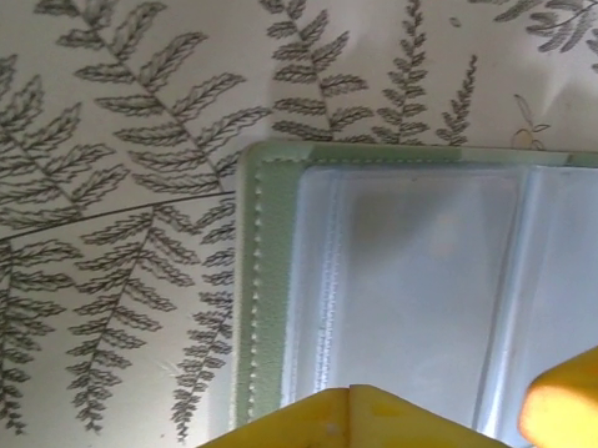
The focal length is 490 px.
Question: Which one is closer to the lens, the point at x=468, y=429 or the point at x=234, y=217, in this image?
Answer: The point at x=468, y=429

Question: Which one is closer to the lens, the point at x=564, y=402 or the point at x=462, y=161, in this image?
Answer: The point at x=564, y=402

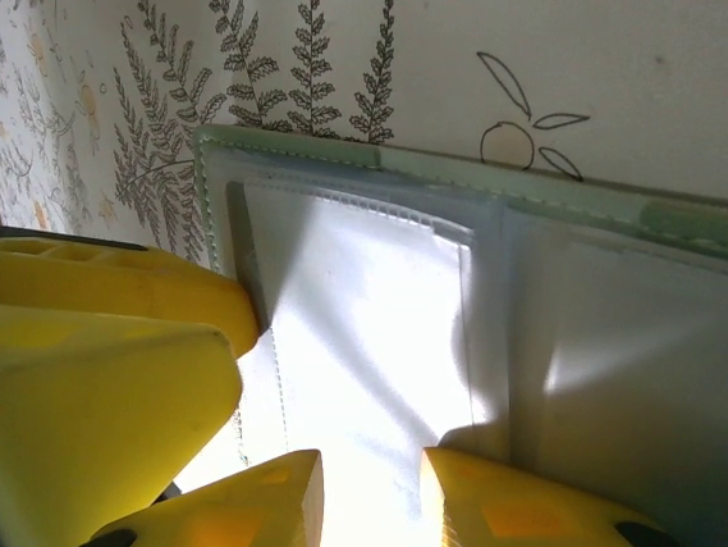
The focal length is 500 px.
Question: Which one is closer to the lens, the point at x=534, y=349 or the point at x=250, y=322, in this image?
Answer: The point at x=534, y=349

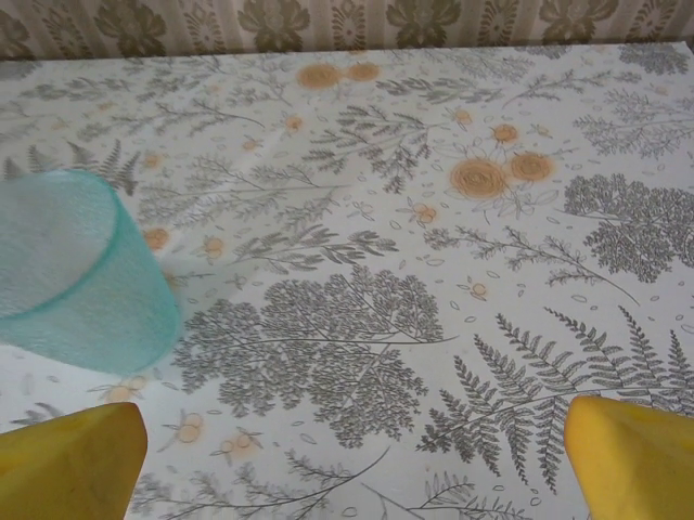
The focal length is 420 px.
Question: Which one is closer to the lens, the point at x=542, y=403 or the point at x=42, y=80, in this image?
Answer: The point at x=542, y=403

